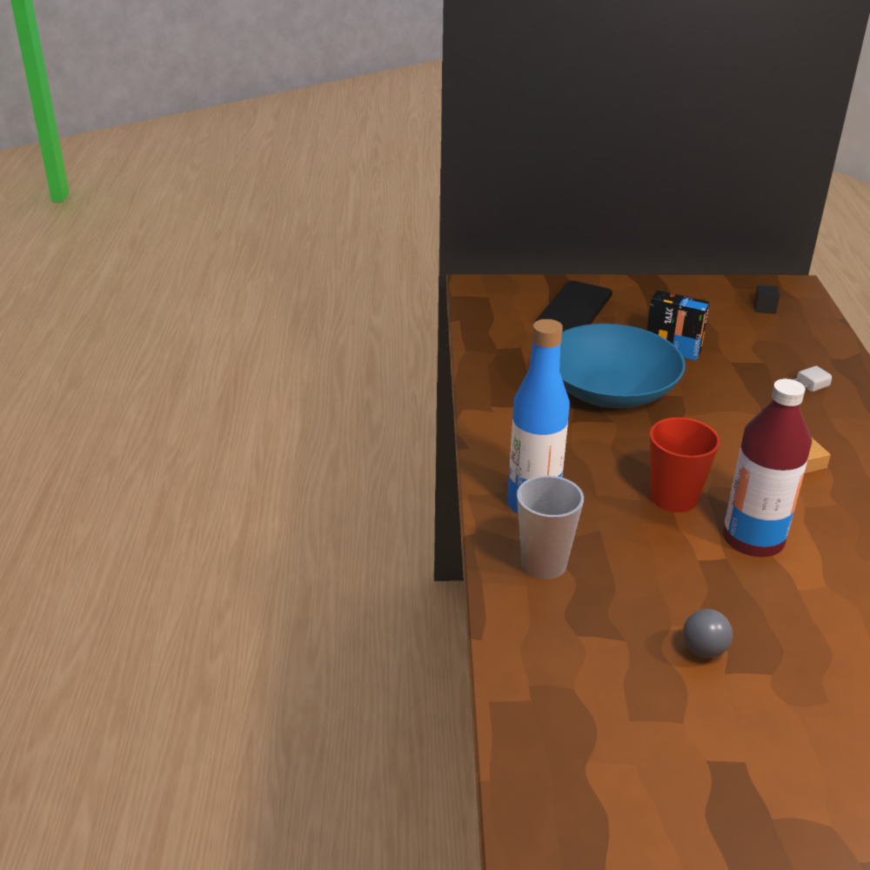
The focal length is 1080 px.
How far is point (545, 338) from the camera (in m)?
1.108
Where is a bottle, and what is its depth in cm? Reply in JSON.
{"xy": [539, 413], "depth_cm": 114.5}
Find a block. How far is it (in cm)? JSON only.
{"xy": [766, 299], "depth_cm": 161.3}
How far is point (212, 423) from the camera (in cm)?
261.9
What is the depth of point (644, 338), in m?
1.482
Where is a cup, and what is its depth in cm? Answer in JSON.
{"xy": [678, 471], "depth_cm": 119.4}
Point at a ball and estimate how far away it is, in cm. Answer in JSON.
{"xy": [707, 633], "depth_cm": 102.6}
